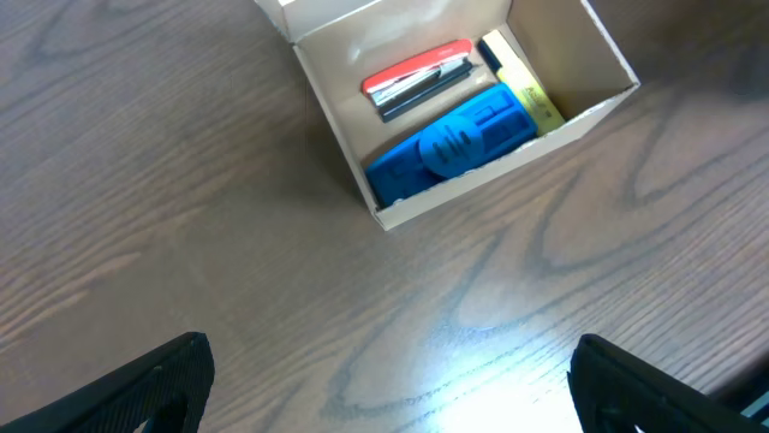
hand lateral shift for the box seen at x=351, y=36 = left by 2.7 centimeters
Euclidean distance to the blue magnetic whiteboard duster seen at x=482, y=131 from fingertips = 26.4 centimeters
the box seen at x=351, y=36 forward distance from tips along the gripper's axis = 24.8 centimeters
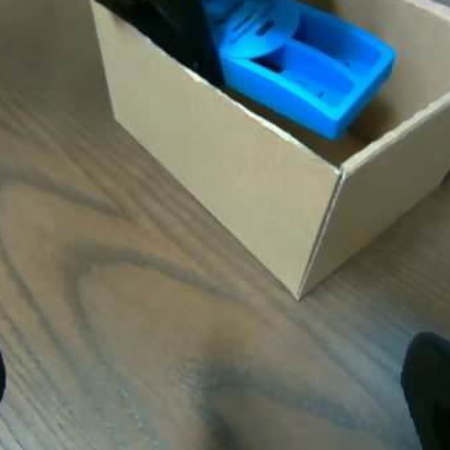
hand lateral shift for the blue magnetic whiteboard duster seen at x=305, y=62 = right by 5.1 centimeters
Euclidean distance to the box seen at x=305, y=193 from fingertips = 10.3 centimeters
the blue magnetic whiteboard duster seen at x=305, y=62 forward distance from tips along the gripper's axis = 14.6 centimeters
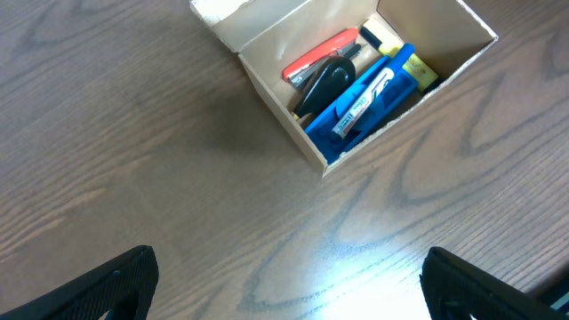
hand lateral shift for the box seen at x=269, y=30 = left by 1.6 centimeters
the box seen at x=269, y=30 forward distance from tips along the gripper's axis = 22.3 centimeters
